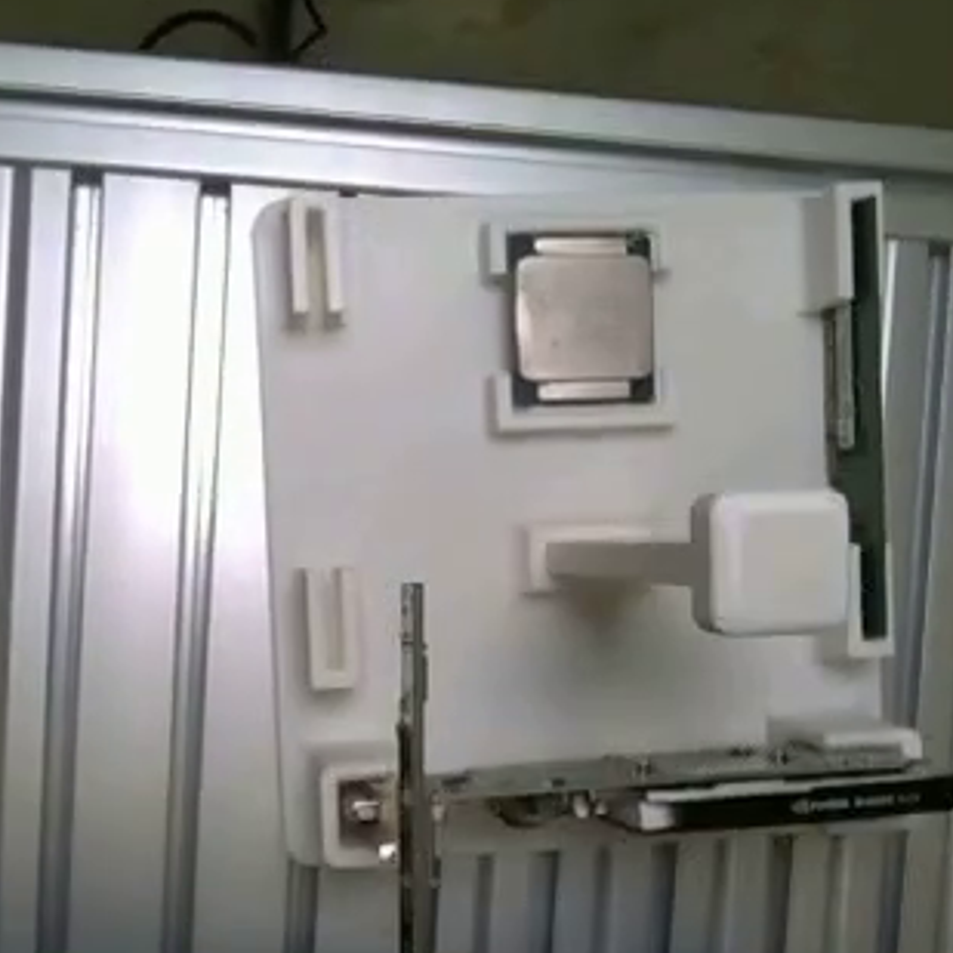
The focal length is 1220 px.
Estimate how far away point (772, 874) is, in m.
0.403
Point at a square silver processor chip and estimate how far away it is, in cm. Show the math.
Pixel: (587, 346)
Edges: (580, 236), (586, 402)
Span in the image = √((586 − 580)² + (402 − 236)²) = 166 px
Physical span ≈ 5.1 cm
Depth = focal length × physical span / span in the image = 1220 × 5.1 / 166 = 37.5 cm
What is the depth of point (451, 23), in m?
1.239
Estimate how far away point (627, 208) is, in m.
0.381
